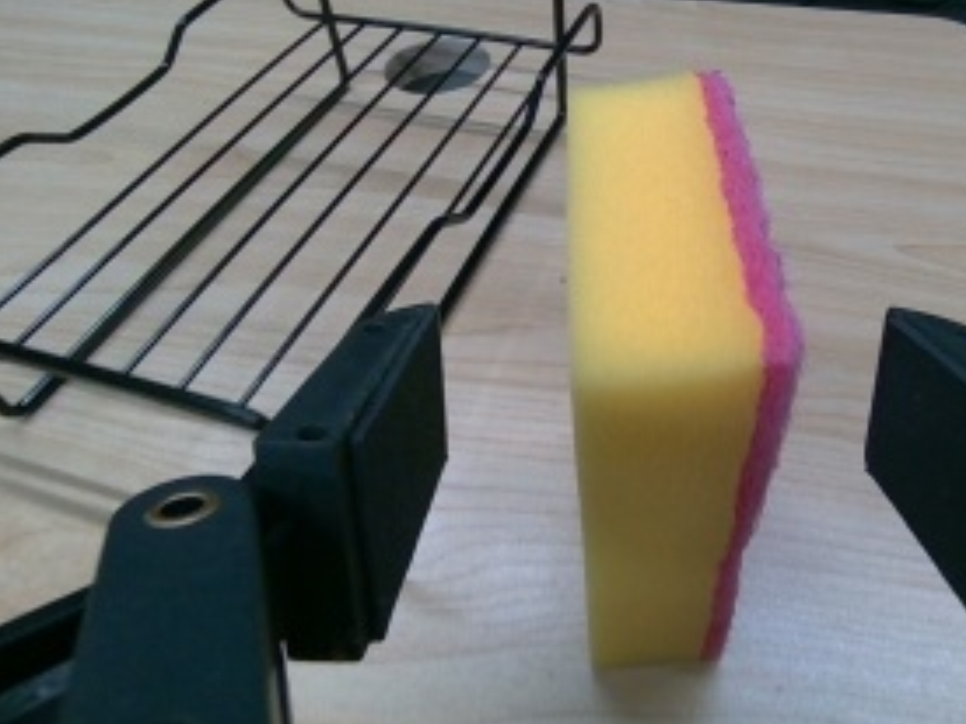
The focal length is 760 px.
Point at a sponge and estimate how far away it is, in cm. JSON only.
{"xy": [652, 337], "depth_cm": 9.8}
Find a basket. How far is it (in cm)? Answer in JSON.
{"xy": [187, 211], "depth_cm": 29.2}
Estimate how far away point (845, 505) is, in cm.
20.0
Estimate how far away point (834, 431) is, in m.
0.215
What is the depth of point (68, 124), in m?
0.335
